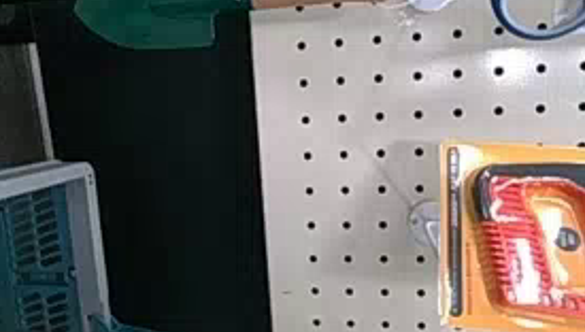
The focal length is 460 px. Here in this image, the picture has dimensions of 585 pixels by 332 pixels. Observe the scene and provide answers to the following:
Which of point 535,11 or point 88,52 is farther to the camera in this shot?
point 88,52

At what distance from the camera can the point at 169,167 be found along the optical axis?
0.48m

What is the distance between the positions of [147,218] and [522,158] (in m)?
0.37

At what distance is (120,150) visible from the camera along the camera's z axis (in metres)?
0.49

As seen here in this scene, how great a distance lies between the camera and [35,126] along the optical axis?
0.52m

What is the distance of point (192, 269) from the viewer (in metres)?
0.50

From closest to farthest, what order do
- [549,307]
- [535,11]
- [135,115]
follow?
[549,307] < [535,11] < [135,115]

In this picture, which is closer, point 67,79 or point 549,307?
point 549,307

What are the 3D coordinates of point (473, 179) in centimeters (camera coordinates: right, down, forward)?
(12.4, 1.0, 32.0)

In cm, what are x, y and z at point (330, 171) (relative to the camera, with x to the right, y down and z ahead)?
(3.3, 0.5, 40.3)

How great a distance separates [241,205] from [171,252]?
9.9cm

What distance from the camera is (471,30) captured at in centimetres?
36.7

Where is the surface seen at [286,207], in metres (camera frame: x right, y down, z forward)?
(-0.006, 0.037, 0.415)

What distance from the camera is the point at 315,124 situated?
398 mm

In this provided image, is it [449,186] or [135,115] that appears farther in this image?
[135,115]

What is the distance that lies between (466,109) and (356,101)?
89 mm

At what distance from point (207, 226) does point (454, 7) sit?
31.3cm

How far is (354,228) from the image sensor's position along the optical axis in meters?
0.41

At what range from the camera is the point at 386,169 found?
395mm

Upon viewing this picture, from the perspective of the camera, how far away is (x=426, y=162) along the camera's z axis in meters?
0.39

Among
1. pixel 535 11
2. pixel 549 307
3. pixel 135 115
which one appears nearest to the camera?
pixel 549 307

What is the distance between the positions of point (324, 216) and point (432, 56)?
6.39 inches

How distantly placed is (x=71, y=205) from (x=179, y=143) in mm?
142
